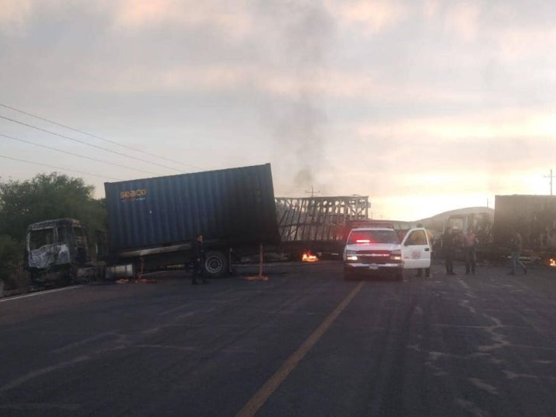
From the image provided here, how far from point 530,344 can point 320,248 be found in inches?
879

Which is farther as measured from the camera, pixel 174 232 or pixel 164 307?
pixel 174 232

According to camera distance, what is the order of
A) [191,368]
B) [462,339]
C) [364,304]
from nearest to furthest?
1. [191,368]
2. [462,339]
3. [364,304]

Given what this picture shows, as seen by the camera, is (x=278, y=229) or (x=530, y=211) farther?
(x=530, y=211)

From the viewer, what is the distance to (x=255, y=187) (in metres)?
28.7

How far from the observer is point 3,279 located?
4322cm

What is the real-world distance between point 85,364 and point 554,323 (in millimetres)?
9033

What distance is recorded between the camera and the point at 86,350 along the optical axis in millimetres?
10459

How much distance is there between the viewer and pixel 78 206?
51.5 m

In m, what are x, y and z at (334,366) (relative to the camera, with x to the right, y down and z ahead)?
(0.73, 2.05, 9.06)

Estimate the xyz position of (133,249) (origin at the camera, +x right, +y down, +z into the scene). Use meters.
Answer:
(-5.95, 1.70, 28.48)

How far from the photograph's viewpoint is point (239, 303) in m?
17.4

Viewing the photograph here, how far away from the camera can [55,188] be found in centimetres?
5341

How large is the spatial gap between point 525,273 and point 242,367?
23.9 metres

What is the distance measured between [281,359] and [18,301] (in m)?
13.3

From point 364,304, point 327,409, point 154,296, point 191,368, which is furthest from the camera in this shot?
point 154,296

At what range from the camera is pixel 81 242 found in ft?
97.3

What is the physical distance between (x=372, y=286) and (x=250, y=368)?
44.3 ft

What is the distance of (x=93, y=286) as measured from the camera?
26.8 metres

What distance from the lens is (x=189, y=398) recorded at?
7.34 metres

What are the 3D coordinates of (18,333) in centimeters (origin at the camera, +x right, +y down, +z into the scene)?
(-481, 231, 1276)

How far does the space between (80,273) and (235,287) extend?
8.97 metres

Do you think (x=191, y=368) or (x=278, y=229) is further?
(x=278, y=229)
